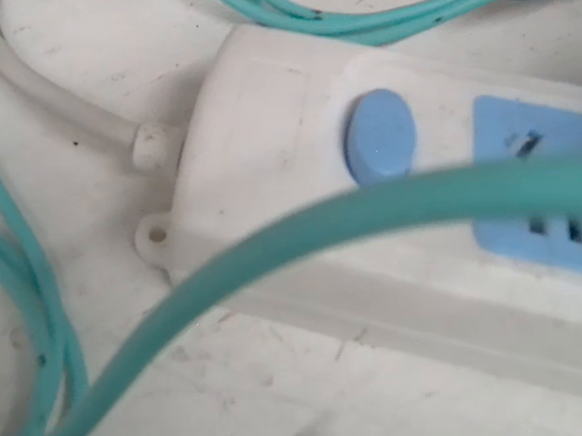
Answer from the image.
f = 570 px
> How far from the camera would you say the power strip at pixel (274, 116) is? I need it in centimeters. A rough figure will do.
11 cm, roughly.
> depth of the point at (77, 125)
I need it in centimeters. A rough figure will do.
14 cm, roughly.
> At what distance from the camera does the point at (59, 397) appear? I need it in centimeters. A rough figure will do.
Somewhere near 11 cm.
